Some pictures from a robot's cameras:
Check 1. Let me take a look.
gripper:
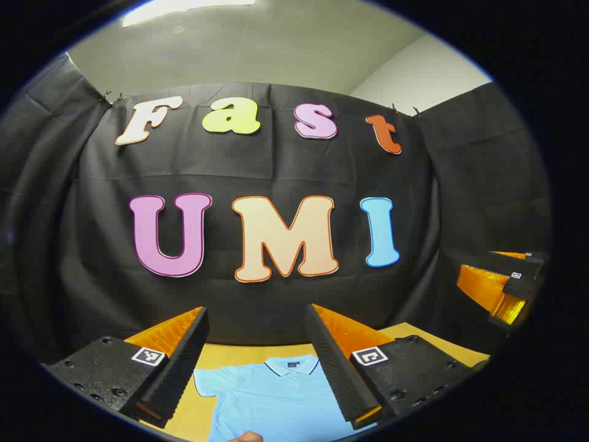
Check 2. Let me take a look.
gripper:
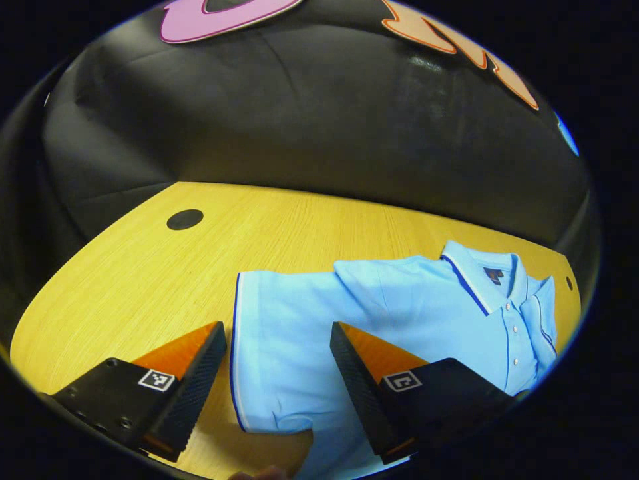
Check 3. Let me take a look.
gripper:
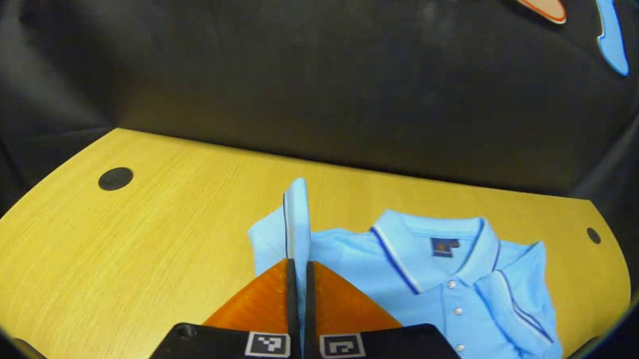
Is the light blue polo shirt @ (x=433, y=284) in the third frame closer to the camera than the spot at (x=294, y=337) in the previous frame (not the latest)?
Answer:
No
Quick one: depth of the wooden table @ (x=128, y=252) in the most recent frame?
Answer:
18.2 cm
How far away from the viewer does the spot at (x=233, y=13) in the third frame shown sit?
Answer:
20.8 cm
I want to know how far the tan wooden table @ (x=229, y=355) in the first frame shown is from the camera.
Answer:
47.7 cm
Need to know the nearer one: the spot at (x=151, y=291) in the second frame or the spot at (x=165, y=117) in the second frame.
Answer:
The spot at (x=151, y=291) in the second frame
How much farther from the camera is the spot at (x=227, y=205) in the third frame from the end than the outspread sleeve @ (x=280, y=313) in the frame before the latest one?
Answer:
43.8 cm
